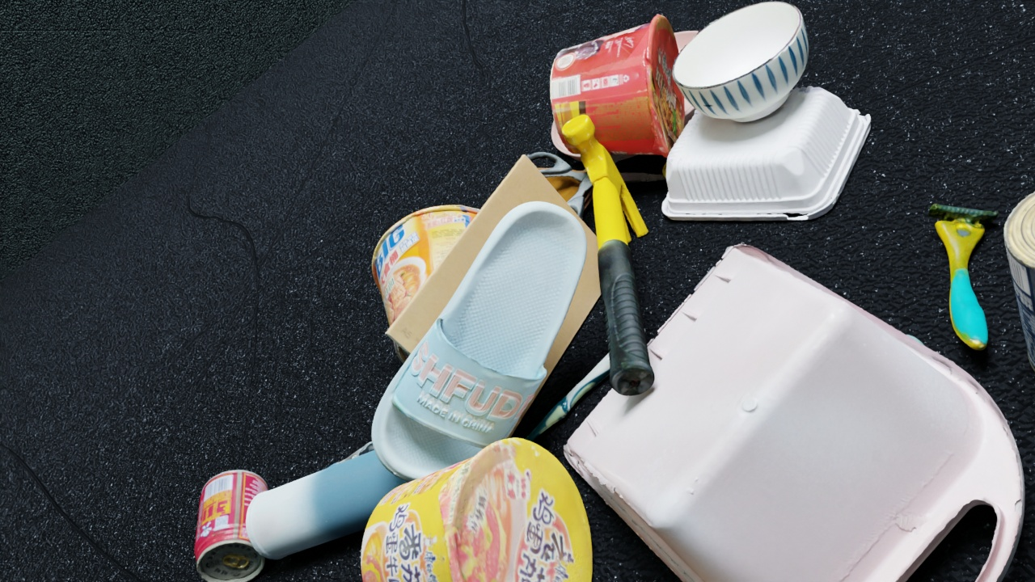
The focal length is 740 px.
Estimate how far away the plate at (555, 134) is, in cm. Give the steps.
Edge pixels: (550, 142), (697, 33)
Physical size across the line of sight ≈ 22.4 cm
Apparent size = √((697 - 550)² + (142 - 33)²) = 183 px
Depth = focal length · physical size / apparent size = 740 · 22.4 / 183 = 90.6 cm
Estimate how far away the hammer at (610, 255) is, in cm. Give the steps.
Edge pixels: (586, 114), (644, 393)
Physical size across the line of sight ≈ 24.4 cm
Apparent size = √((644 - 586)² + (393 - 114)²) = 285 px
Depth = focal length · physical size / apparent size = 740 · 24.4 / 285 = 63.4 cm
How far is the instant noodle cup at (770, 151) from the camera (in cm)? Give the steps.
Edge pixels: (670, 151), (860, 151)
Physical size across the line of sight ≈ 17.8 cm
Apparent size = 860 - 670 = 190 px
Depth = focal length · physical size / apparent size = 740 · 17.8 / 190 = 69.3 cm
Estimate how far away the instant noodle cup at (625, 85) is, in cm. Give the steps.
Edge pixels: (656, 14), (657, 155)
Physical size across the line of sight ≈ 14.4 cm
Apparent size = √((657 - 656)² + (155 - 14)²) = 141 px
Depth = focal length · physical size / apparent size = 740 · 14.4 / 141 = 75.6 cm
